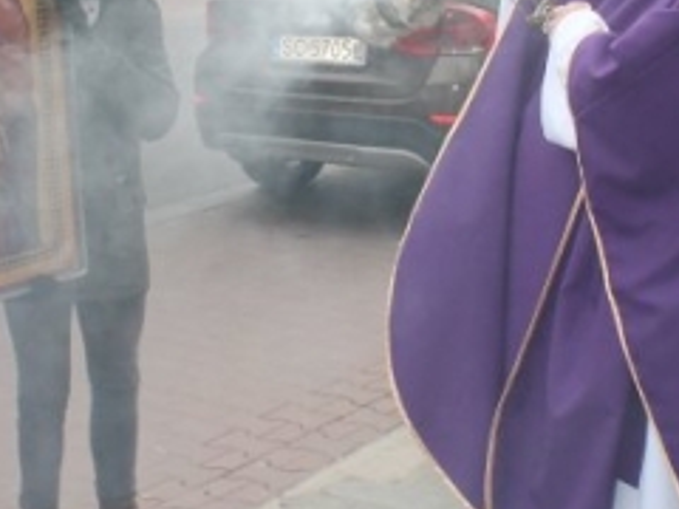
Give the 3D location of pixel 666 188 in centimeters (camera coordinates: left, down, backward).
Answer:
(-54, -11, -262)

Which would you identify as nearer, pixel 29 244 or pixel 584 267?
pixel 584 267

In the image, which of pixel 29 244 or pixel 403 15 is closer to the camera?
pixel 29 244

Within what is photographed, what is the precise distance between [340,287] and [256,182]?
2.15 meters

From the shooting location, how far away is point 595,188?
2.65 meters

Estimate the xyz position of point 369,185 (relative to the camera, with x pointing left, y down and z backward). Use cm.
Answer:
(-18, -42, -946)

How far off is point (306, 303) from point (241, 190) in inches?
92.8

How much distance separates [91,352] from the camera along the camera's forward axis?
400 cm

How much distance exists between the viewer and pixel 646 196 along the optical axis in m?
2.63

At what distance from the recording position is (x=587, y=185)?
2.66 m

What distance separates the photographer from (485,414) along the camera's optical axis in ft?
9.65

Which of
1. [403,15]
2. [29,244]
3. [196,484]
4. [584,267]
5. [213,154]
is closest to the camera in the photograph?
[584,267]

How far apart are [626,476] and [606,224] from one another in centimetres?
49

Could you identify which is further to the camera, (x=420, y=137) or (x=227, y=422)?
(x=420, y=137)

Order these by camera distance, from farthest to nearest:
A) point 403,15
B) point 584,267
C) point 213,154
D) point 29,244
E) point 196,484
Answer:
point 213,154, point 403,15, point 196,484, point 29,244, point 584,267

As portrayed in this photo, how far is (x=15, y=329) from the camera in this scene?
12.7ft

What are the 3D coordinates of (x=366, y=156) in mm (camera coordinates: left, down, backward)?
(-132, -483, -7718)

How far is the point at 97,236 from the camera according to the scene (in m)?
3.86

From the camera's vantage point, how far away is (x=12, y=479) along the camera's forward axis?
16.0ft

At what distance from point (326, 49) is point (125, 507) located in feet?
13.6

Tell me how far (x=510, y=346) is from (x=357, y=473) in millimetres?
2035

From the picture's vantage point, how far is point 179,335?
6.46m

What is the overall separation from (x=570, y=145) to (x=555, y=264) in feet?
0.74
